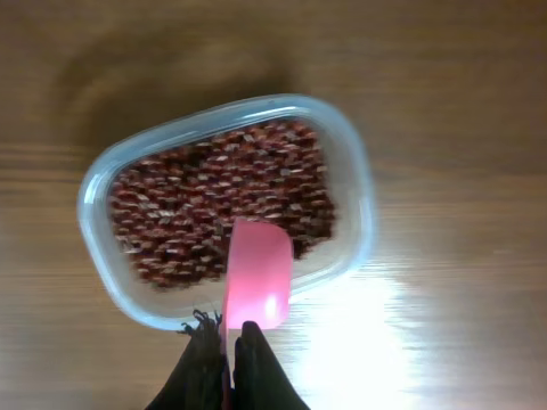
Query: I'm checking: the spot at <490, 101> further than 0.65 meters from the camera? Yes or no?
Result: no
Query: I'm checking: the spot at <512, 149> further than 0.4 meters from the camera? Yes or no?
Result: no
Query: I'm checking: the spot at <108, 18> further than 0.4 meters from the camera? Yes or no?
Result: no
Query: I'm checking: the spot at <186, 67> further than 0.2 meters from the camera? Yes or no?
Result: yes
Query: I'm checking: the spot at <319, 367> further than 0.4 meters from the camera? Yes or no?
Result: no
